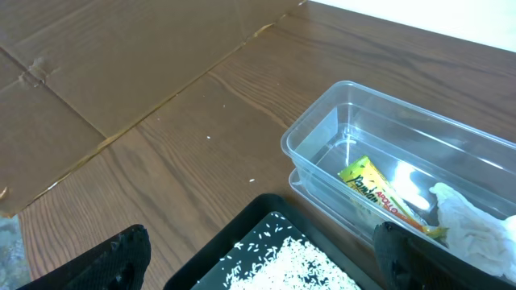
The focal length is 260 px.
Given the gripper's current pointing direction, how far ahead of the fingertips is the white tissue? Use inches. Round it. Number only. -> 5
Tell me whether the white tissue is left or right of the end effector. -> right
